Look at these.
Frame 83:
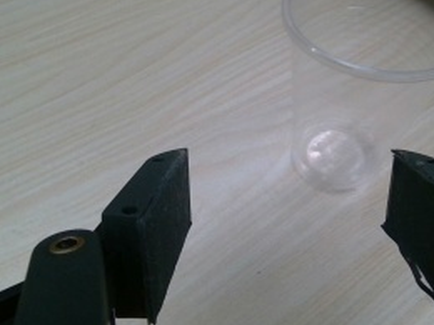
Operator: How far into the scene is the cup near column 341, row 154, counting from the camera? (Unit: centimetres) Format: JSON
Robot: {"result_cm": 17}
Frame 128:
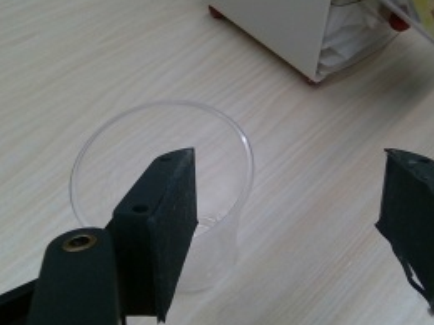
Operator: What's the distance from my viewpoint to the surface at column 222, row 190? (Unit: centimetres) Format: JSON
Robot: {"result_cm": 24}
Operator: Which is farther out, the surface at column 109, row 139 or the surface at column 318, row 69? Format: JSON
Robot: {"result": "surface at column 318, row 69"}
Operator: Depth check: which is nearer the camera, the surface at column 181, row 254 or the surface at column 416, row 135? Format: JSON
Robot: {"result": "surface at column 181, row 254"}
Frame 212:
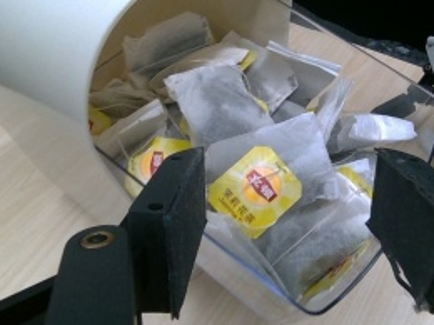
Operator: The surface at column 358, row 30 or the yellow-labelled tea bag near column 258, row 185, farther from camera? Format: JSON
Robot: {"result": "surface at column 358, row 30"}
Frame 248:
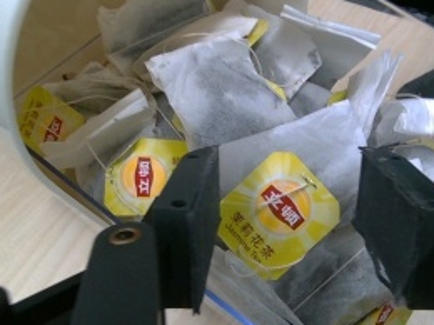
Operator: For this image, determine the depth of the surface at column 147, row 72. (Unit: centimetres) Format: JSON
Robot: {"result_cm": 15}
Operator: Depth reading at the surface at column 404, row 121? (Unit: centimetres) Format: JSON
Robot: {"result_cm": 12}
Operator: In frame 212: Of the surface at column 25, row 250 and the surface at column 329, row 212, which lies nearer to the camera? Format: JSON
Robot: {"result": "surface at column 329, row 212"}
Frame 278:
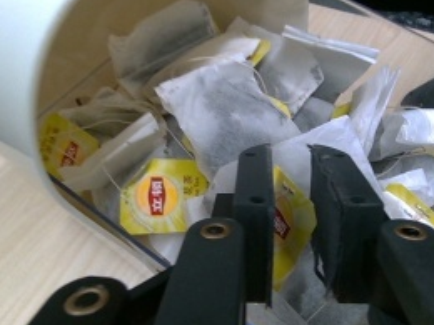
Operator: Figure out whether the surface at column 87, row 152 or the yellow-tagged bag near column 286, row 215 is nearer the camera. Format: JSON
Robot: {"result": "yellow-tagged bag near column 286, row 215"}
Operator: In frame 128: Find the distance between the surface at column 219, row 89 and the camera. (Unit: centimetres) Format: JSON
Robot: {"result_cm": 30}
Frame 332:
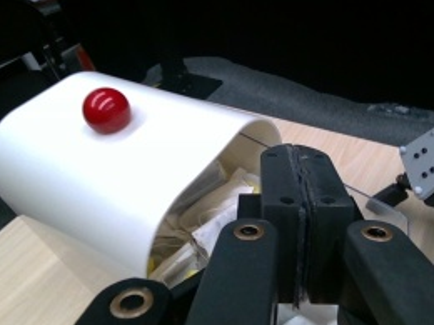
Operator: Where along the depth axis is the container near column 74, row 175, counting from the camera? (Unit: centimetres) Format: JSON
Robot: {"result_cm": 20}
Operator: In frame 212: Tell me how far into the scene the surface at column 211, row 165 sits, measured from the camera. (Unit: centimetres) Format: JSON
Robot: {"result_cm": 16}
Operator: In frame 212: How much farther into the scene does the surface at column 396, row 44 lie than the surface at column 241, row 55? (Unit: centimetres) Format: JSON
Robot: {"result_cm": 107}
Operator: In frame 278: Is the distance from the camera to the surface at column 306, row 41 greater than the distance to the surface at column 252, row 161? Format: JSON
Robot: {"result": true}
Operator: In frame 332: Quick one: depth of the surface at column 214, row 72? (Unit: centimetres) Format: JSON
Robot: {"result_cm": 187}
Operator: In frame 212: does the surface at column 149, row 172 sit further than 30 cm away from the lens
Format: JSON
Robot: {"result": false}
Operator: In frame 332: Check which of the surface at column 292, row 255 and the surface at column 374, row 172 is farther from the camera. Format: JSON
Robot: {"result": "surface at column 374, row 172"}
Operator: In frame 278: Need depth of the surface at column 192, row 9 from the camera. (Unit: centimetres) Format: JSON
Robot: {"result_cm": 18}
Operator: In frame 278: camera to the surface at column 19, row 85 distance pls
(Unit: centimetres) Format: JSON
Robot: {"result_cm": 8}
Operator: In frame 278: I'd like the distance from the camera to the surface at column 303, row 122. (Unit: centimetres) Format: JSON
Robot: {"result_cm": 17}
